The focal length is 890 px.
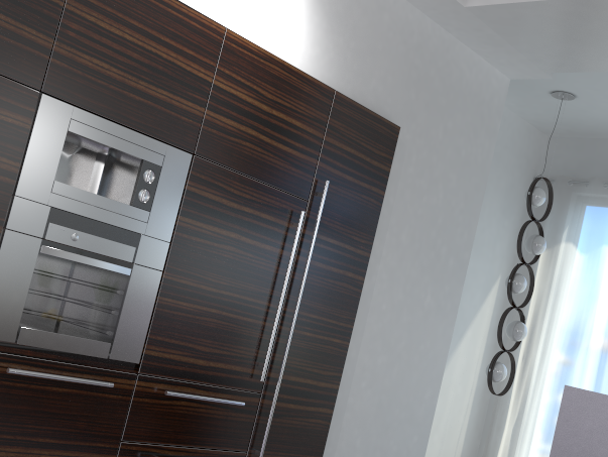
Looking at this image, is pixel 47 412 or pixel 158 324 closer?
pixel 47 412

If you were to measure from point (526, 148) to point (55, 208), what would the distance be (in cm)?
536

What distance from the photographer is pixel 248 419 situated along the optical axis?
4.41m

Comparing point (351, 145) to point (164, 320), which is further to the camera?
point (351, 145)

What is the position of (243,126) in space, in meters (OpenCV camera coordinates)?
(-0.28, -0.48, 4.20)

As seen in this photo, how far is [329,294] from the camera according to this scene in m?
4.77

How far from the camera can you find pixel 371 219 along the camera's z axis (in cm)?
497

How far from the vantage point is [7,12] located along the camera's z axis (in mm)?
3285

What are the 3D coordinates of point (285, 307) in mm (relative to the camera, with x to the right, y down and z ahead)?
(-93, 400, 4532)

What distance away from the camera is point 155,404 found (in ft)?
13.0

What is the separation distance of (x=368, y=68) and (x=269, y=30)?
0.78 m

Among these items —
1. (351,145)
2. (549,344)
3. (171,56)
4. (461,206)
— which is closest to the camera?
(171,56)

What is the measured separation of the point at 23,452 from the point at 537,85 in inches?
193

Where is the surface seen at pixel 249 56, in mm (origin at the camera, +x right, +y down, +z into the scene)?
(-254, -797, 4183)

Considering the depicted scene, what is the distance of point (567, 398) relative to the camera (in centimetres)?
436

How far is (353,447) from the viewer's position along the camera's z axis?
5162 millimetres

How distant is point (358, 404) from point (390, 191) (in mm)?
1244

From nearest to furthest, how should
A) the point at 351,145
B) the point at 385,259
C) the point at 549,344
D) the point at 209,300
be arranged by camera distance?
the point at 209,300, the point at 351,145, the point at 385,259, the point at 549,344

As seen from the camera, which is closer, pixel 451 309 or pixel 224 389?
pixel 224 389

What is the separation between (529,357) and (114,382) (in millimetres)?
4818

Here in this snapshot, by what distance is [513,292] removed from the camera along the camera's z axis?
264 inches

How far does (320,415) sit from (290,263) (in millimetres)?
921

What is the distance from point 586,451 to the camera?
4.23 meters
